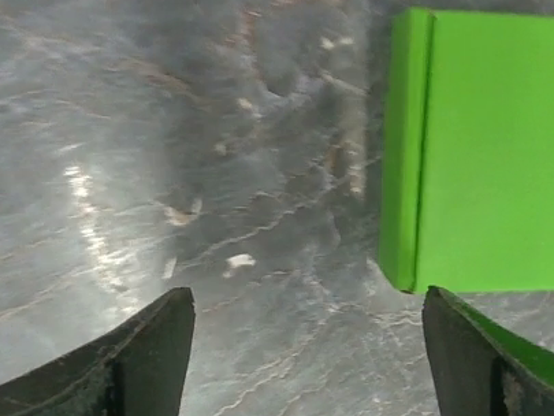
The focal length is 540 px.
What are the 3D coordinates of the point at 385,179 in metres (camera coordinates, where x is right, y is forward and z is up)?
(0.035, 0.171, 0.009)

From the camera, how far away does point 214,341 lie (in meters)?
0.185

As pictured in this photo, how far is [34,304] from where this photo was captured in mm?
177

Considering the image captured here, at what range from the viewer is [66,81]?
164 mm

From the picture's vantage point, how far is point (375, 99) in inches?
6.73

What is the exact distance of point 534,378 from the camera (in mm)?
80

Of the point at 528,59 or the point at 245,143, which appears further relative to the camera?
the point at 245,143

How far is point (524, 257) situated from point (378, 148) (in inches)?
2.26

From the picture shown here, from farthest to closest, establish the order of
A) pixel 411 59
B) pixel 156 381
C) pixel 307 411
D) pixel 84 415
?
1. pixel 307 411
2. pixel 411 59
3. pixel 156 381
4. pixel 84 415

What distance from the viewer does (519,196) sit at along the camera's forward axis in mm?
154

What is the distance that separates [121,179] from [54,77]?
35 millimetres

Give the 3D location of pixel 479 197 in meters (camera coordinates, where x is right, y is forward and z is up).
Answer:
(0.059, 0.153, 0.003)

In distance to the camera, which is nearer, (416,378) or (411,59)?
(411,59)

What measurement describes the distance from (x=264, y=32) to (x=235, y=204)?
0.054 metres

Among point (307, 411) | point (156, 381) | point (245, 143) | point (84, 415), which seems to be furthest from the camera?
point (307, 411)

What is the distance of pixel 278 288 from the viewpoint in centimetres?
18.2

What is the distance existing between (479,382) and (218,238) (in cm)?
10.0

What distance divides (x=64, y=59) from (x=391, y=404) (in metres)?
0.161

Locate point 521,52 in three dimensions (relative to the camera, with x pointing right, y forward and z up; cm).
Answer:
(6.8, 14.6, 4.3)

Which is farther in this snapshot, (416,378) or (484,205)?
(416,378)

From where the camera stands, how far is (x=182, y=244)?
0.579ft

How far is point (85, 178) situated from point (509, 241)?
0.430 feet

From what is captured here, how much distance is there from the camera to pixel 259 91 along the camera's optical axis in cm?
16.8
